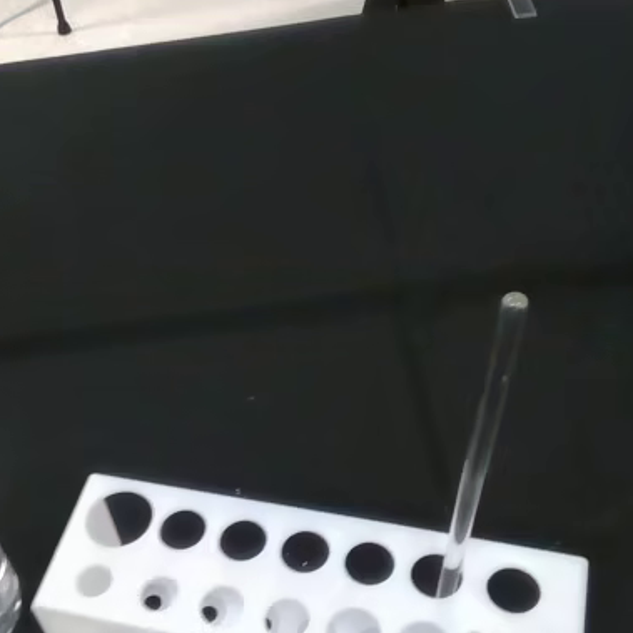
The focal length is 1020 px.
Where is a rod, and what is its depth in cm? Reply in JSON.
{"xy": [513, 304], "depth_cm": 31.4}
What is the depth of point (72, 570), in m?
0.454
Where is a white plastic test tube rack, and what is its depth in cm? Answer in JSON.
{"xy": [246, 618], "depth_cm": 42.8}
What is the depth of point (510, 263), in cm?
67.4
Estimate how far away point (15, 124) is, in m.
0.838
